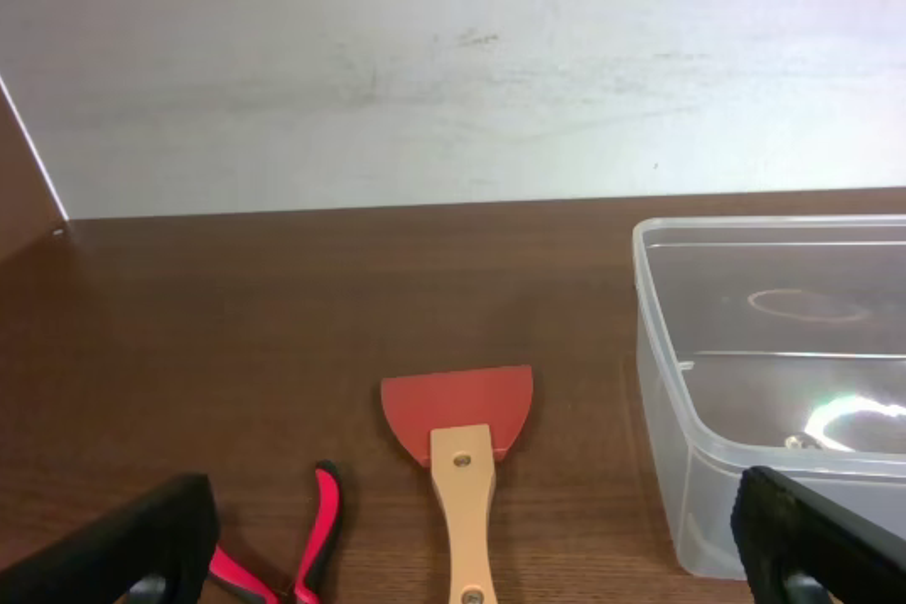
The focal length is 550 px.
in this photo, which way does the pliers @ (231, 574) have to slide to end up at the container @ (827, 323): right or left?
Right.
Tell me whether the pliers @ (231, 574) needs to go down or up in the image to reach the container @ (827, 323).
Up.
